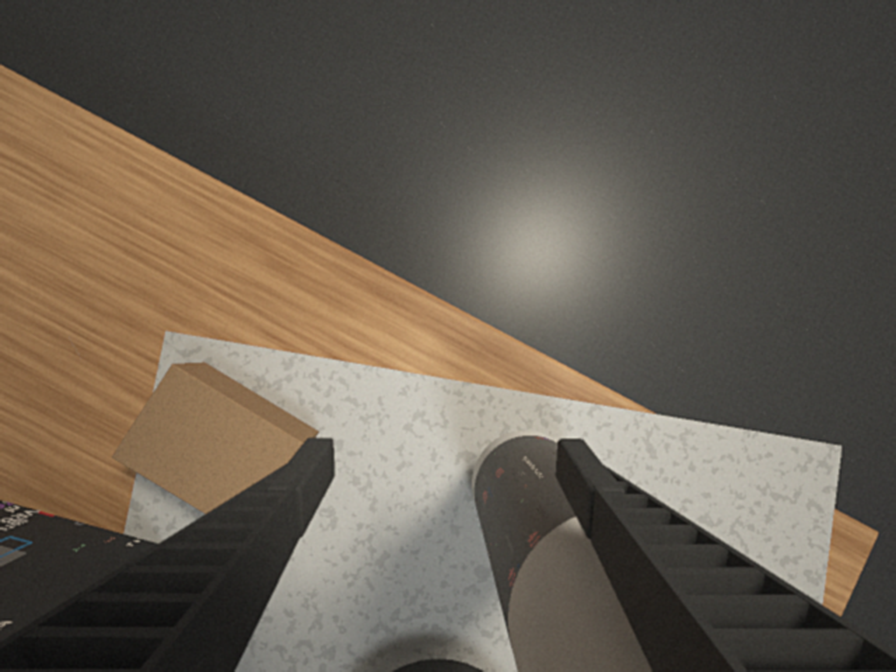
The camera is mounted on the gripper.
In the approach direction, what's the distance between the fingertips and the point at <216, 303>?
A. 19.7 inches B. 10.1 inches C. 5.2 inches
C
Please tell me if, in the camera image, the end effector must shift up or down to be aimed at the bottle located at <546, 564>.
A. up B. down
B
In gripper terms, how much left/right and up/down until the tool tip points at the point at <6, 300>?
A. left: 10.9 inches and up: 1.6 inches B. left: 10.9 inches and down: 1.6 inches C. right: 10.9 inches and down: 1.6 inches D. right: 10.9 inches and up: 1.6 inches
A
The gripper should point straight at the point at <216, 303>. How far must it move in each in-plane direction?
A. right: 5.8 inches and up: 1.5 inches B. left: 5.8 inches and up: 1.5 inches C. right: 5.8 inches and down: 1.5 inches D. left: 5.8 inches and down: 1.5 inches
B
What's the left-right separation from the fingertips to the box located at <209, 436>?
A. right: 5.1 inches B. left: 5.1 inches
B
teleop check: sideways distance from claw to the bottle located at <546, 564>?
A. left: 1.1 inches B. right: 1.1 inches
B
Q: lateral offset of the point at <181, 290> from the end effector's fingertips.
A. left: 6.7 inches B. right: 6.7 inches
A
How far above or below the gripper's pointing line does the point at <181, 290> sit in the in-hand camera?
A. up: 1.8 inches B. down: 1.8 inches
A
